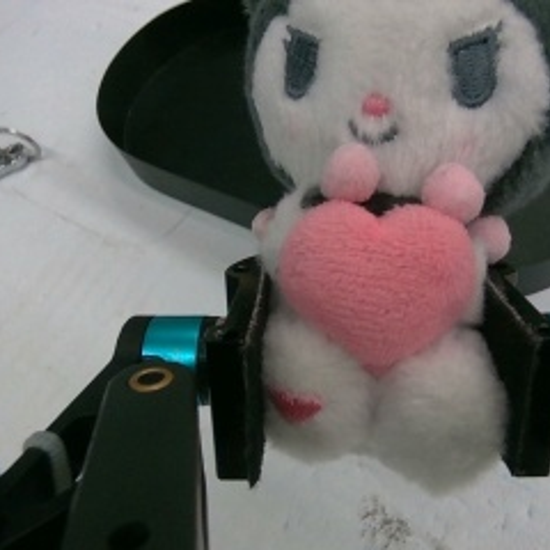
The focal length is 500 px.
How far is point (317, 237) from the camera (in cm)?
7.6
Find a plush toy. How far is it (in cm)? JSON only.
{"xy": [415, 97], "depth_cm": 7.5}
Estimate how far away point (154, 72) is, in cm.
33.6
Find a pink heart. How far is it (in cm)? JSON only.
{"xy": [376, 273], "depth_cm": 7.5}
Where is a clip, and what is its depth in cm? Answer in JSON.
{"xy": [12, 156], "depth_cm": 31.9}
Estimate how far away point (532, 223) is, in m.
0.229
